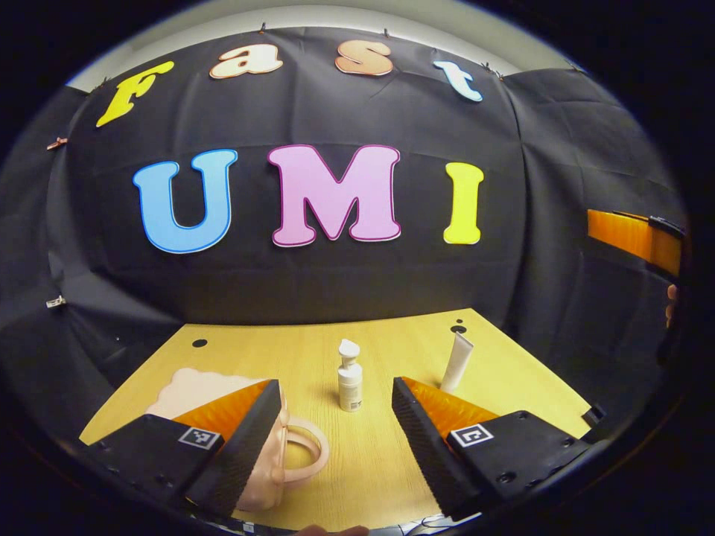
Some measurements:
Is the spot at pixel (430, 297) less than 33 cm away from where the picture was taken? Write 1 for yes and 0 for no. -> 0
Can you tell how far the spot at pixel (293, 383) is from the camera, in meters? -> Roughly 0.499 m.
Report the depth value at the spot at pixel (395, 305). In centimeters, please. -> Roughly 78.4 cm.
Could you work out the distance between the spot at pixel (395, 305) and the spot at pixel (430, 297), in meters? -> Roughly 0.130 m.
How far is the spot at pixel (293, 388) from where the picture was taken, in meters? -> Roughly 0.478 m.
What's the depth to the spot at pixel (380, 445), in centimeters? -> Roughly 31.9 cm.
